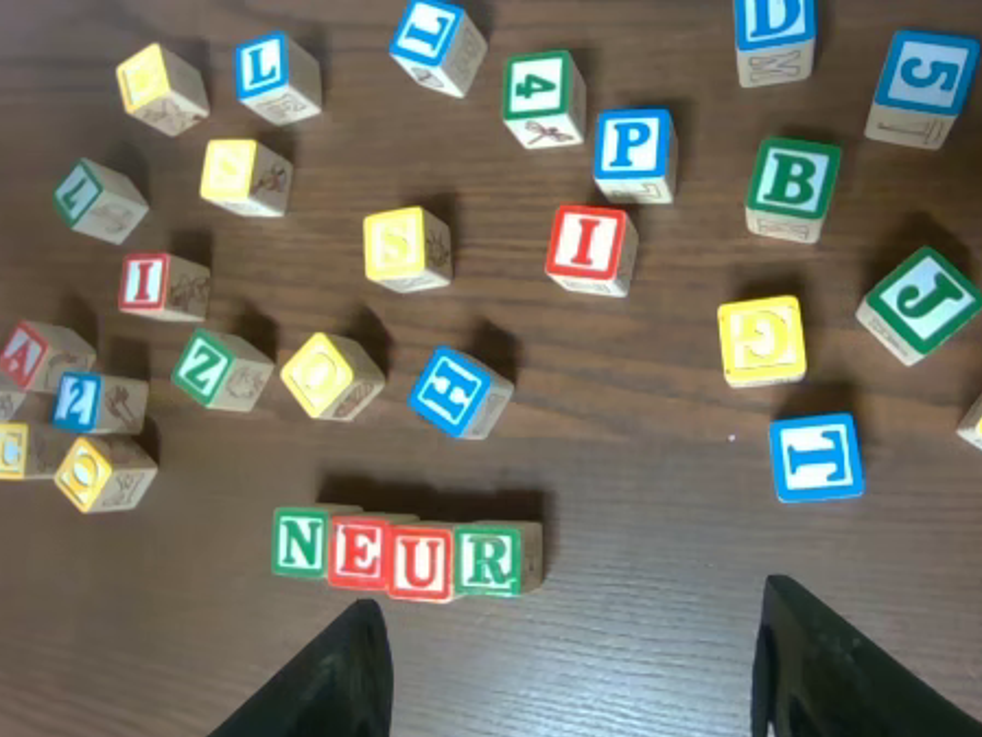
claw tip to the green-faced cube located at x=921, y=305 distance: 9 inches
the blue-framed block located at x=834, y=458 horizontal side vs hand: right
jaw tip to the yellow block located at x=762, y=324 distance: 8 inches
